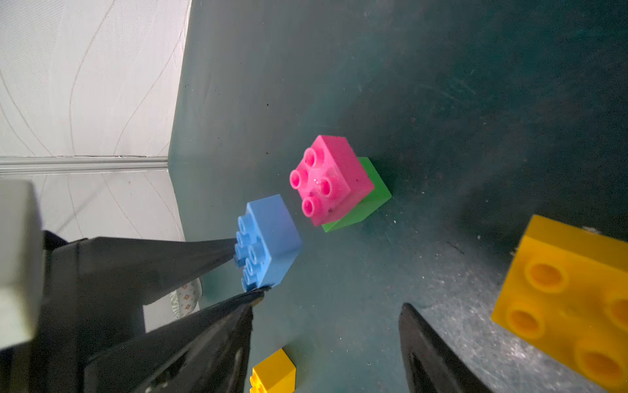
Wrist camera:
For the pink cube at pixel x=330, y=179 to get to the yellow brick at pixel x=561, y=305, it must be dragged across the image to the right.
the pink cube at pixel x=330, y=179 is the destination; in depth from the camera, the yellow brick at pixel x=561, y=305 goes farther
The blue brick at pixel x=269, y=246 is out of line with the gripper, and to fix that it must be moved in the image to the right.
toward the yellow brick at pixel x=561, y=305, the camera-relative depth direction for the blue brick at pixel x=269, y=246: closer
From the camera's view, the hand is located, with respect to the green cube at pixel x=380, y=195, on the left.
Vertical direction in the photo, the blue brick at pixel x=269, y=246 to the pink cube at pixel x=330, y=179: up.
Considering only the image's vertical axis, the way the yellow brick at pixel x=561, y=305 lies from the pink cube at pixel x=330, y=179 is down.
